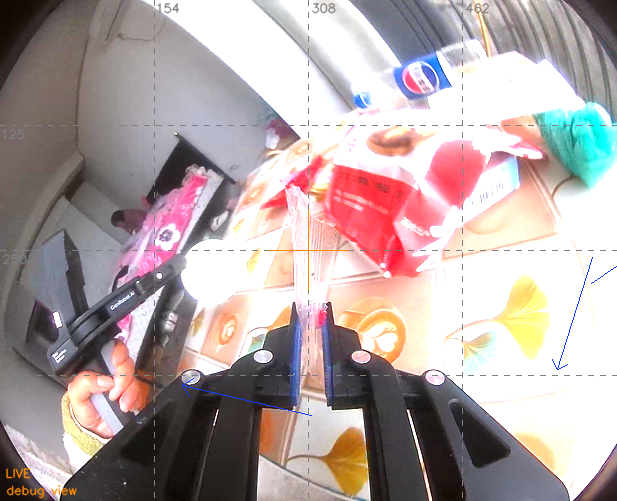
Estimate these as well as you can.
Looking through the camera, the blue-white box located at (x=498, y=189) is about 14 cm away.
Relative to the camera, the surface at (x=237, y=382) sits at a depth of 6 cm.
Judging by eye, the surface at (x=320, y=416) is 16 cm from the camera.
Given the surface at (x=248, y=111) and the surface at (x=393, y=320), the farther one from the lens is the surface at (x=248, y=111).
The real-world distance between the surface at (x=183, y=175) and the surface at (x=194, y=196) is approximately 50 cm.
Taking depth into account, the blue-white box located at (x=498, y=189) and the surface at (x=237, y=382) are 21 cm apart.
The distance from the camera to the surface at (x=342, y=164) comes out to 18 cm.
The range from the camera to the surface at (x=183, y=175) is 215 cm.
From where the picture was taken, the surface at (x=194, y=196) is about 190 cm away.
